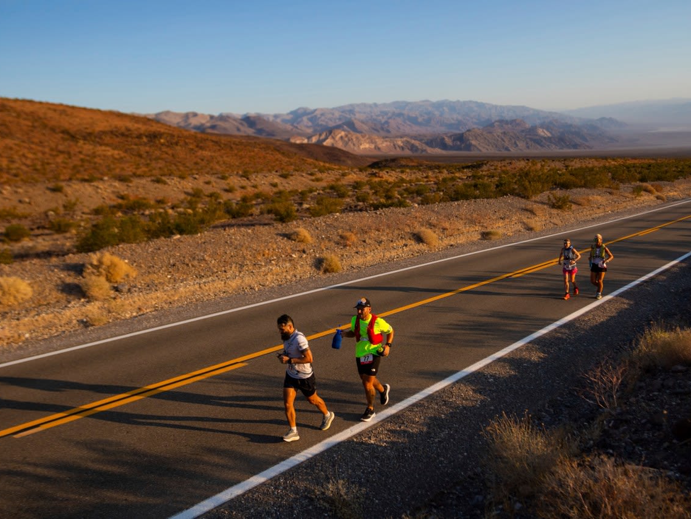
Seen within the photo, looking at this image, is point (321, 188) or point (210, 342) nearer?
point (210, 342)

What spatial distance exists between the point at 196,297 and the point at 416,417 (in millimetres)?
8783

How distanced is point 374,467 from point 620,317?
789 centimetres

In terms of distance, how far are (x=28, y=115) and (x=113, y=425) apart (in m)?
72.2

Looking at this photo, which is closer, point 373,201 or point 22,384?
point 22,384

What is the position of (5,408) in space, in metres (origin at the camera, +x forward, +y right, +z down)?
(7.65, -4.99, 2.19)

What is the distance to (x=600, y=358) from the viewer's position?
8.88 metres

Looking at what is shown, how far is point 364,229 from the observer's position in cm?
2272

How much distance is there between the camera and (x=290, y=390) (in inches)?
259

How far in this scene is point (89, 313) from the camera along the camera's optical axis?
12453 mm

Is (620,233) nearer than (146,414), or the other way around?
(146,414)

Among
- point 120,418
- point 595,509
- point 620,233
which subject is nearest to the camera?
point 595,509

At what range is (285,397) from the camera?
6531 mm

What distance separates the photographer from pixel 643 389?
7150 millimetres

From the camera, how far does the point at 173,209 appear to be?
36.1m

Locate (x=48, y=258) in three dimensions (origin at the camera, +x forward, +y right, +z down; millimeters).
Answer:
(17568, -10030, -21)

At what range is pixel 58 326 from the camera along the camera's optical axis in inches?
469

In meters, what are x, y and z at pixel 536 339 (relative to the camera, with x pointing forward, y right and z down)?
(9.97, 3.78, 1.57)

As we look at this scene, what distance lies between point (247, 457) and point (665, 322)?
29.7 ft

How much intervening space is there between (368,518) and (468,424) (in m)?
2.24

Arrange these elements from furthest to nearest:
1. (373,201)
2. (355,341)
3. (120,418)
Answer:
1. (373,201)
2. (355,341)
3. (120,418)

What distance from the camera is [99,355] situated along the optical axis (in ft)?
32.0

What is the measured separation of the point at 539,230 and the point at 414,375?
64.1ft
